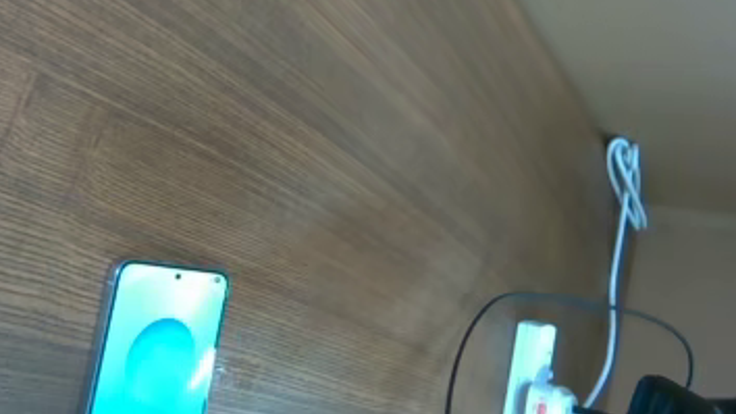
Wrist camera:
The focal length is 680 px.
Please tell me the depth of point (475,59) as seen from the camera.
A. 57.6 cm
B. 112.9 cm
A. 57.6 cm
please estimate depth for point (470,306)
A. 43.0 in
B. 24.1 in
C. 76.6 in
B. 24.1 in
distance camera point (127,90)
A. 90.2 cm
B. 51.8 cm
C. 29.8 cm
C. 29.8 cm
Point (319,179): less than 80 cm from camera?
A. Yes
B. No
A. Yes
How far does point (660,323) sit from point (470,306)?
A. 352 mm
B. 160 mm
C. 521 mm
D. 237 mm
C. 521 mm
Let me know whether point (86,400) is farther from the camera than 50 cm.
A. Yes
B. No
B. No
